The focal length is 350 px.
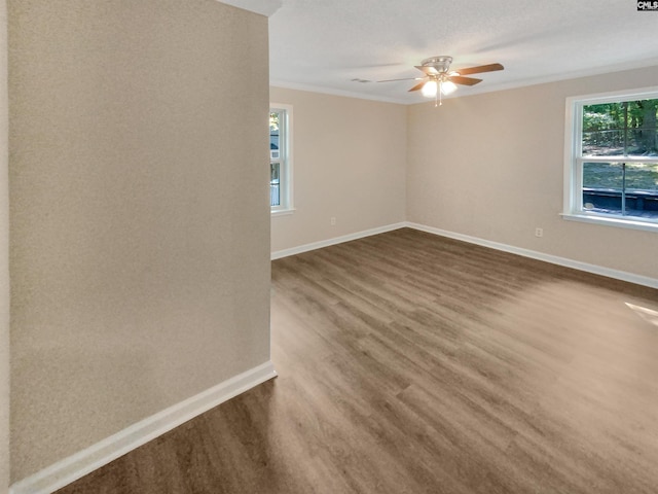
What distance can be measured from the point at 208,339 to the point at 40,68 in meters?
1.45

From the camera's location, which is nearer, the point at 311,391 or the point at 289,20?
the point at 311,391

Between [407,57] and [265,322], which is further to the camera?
[407,57]

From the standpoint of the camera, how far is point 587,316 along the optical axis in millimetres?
3154

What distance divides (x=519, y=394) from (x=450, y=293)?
1.62 m

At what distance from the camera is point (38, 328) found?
4.78 feet

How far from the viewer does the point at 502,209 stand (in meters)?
5.19

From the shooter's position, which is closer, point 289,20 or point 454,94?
point 289,20

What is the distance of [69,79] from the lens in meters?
1.45

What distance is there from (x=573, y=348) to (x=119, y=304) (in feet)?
9.90

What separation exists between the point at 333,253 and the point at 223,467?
12.2 feet

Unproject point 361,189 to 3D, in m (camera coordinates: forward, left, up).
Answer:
(5.94, -0.55, 0.96)

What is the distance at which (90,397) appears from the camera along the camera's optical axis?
1.62 meters

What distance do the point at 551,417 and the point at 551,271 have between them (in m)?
2.94

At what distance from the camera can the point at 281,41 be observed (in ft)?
9.97

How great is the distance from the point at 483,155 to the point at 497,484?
4.76 metres

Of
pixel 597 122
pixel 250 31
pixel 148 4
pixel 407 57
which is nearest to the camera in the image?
pixel 148 4

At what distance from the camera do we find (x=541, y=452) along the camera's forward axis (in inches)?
67.1

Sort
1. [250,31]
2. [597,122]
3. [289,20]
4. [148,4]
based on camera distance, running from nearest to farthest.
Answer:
[148,4]
[250,31]
[289,20]
[597,122]

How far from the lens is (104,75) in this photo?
60.4 inches

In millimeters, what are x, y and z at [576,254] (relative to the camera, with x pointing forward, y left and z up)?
(4445, -3123, -97)

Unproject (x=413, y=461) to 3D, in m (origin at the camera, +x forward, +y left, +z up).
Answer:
(1.66, -0.40, -1.01)

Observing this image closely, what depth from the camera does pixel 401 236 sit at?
611 centimetres
